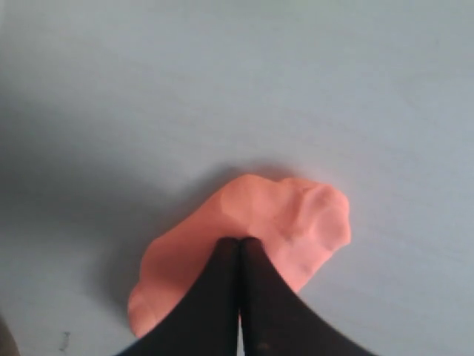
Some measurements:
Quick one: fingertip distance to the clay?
approx. 2.7cm
